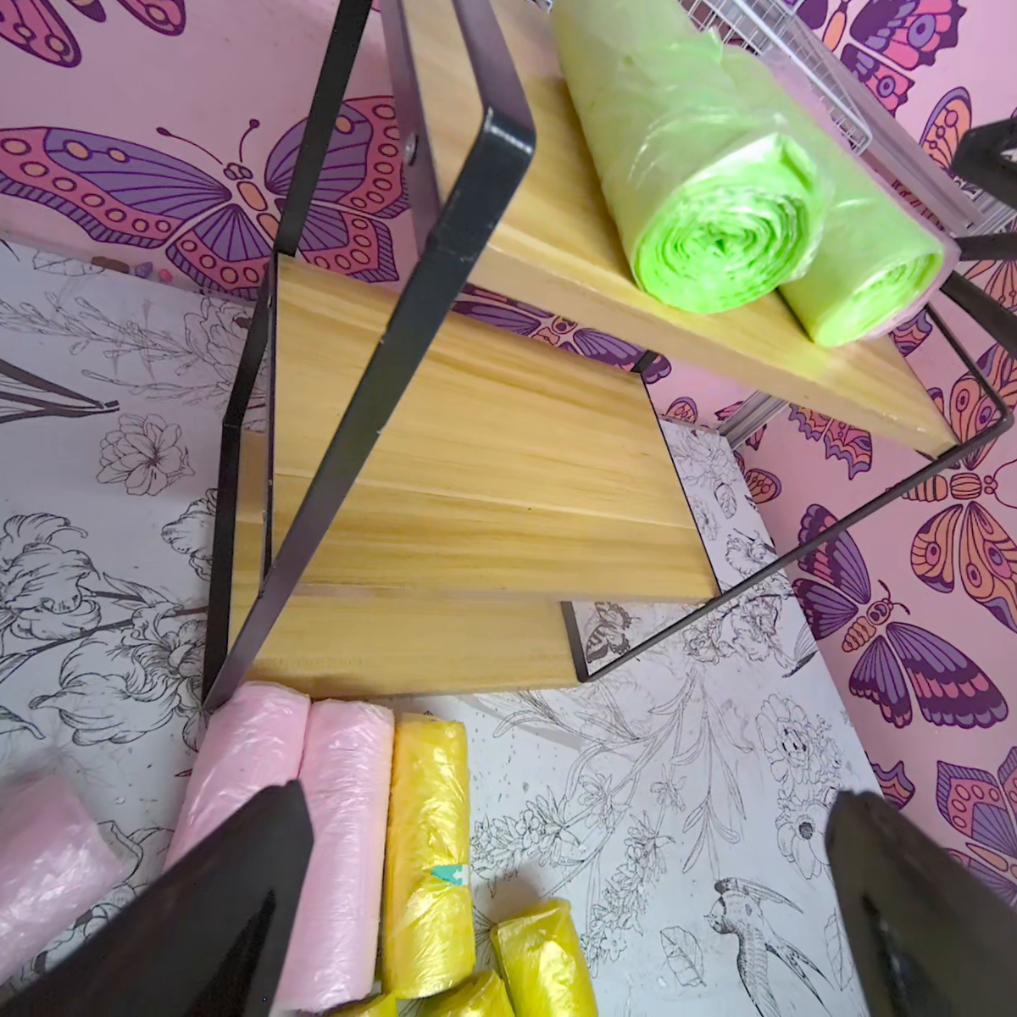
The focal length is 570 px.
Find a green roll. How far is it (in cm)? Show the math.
Position in the image: (715, 188)
Edge pixels: (597, 171), (771, 108)
Size in pixels = sqrt((771 - 597)^2 + (171 - 108)^2) = 185 px
Real size: about 5.0 cm
Depth = focal length * real size / size in pixels = 570 * 5.0 / 185 = 15.4 cm
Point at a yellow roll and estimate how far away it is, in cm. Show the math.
Position in the image: (427, 930)
Edge pixels: (386, 856), (468, 856)
Size in pixels = 468 - 386 = 82 px
Real size: about 4.8 cm
Depth = focal length * real size / size in pixels = 570 * 4.8 / 82 = 33.4 cm
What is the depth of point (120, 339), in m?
0.44
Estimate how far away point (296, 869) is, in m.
0.10
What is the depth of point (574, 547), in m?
0.35
